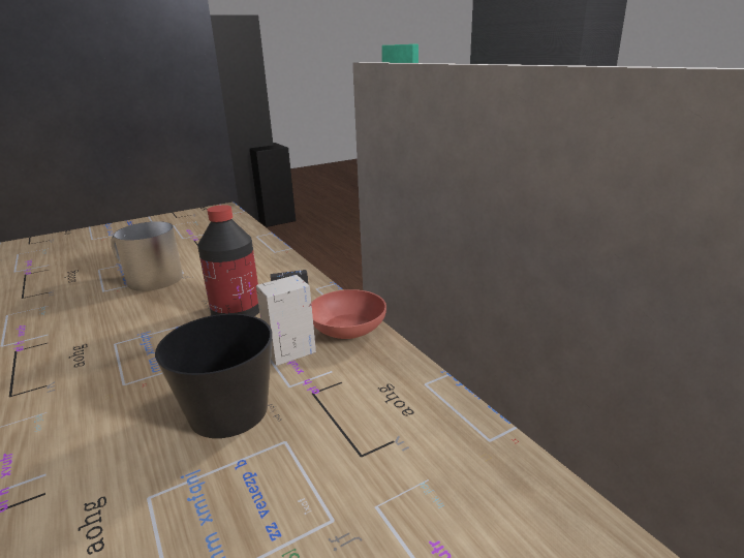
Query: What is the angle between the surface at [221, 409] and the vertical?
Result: 10 degrees
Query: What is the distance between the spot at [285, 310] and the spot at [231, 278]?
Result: 0.127 m
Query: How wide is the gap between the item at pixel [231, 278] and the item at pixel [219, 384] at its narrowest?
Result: 0.131 m
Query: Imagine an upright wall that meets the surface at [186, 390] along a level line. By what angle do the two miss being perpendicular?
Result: 80 degrees
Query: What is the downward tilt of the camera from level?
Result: 25 degrees
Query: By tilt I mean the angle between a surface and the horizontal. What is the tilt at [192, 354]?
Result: 80 degrees
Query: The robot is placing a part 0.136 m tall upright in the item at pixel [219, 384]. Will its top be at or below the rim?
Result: no
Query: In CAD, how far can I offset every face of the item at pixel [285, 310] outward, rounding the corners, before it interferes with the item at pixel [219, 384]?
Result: 0.031 m
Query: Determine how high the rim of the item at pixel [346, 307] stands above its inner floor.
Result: 0.027 m
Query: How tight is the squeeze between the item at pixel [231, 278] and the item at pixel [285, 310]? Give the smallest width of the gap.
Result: 0.088 m
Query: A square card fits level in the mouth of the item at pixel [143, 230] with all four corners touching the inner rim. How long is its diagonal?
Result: 0.083 m
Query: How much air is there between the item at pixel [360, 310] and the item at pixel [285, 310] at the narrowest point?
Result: 0.008 m
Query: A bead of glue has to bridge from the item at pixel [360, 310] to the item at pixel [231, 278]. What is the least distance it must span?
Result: 0.086 m
